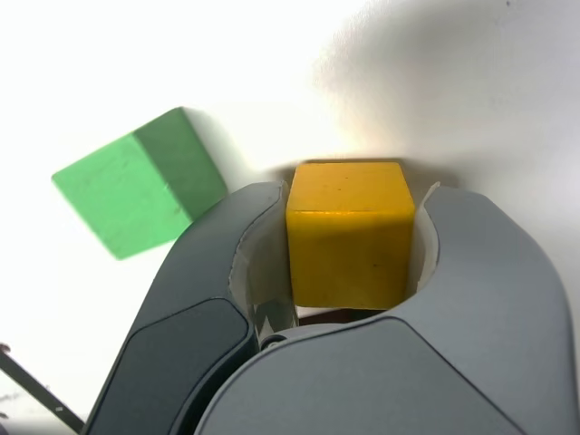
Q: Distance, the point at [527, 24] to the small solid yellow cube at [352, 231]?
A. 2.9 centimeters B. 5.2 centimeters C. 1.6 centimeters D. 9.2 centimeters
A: D
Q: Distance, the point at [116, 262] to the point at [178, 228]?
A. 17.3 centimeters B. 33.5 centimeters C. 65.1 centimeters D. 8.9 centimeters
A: D
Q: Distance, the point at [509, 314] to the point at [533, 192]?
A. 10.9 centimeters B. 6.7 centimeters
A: A
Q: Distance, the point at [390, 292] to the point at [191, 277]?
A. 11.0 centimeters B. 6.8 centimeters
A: B
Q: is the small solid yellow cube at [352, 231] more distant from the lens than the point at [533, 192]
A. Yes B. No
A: B
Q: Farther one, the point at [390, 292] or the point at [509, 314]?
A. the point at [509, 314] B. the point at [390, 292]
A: B
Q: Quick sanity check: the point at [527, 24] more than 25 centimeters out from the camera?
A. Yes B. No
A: B
